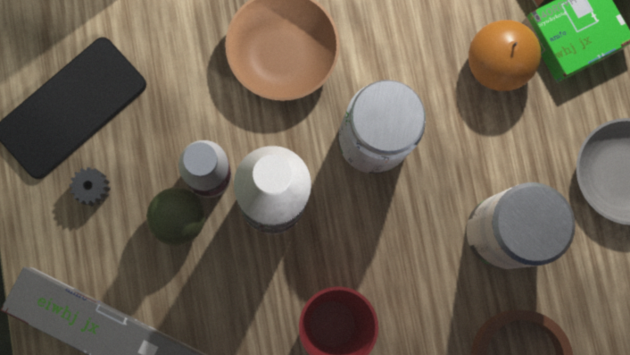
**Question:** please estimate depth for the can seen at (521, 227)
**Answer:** It's about 74.8 cm away.

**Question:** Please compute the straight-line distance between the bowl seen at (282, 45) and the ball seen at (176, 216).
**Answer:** Best guess: 21.5 cm.

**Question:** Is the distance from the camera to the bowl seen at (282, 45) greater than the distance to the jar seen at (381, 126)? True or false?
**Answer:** True.

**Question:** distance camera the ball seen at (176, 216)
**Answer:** Its depth is about 78.8 cm.

